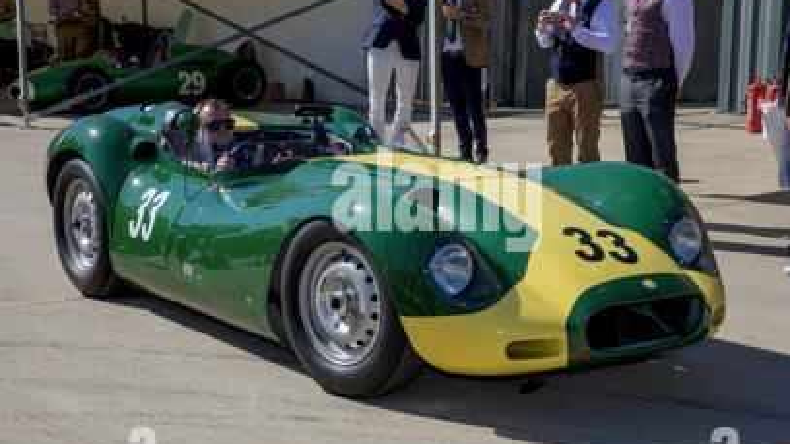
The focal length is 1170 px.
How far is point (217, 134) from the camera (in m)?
5.338
